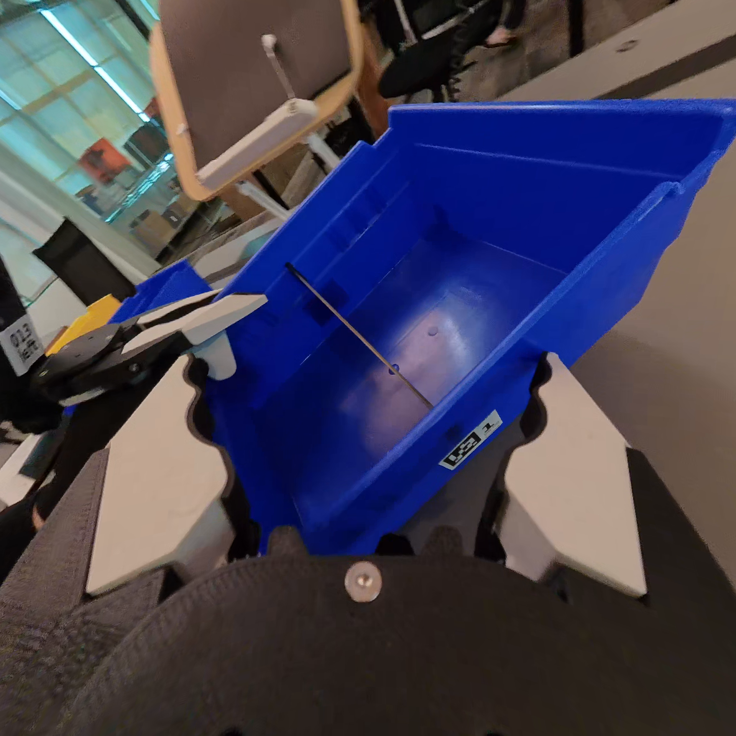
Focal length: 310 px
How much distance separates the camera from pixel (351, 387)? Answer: 262 mm or so.
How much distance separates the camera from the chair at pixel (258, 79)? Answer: 364 mm or so.
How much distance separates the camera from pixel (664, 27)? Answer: 363 mm or so.
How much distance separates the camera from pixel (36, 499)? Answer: 223 mm or so.
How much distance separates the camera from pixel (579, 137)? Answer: 145 mm or so.
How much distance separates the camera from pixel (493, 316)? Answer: 222 mm or so.
